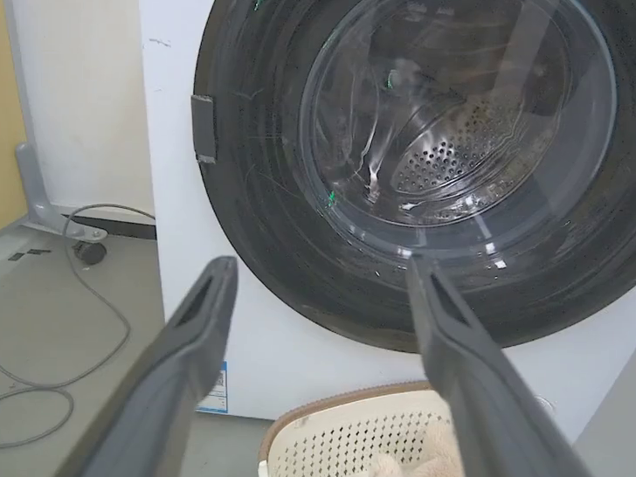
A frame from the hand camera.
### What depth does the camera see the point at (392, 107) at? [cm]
45.3

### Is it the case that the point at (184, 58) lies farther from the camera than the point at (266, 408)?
no

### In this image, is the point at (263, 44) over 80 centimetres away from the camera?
no

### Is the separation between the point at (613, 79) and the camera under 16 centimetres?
no

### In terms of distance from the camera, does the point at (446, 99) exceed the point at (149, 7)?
yes

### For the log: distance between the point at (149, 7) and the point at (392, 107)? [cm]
24.9

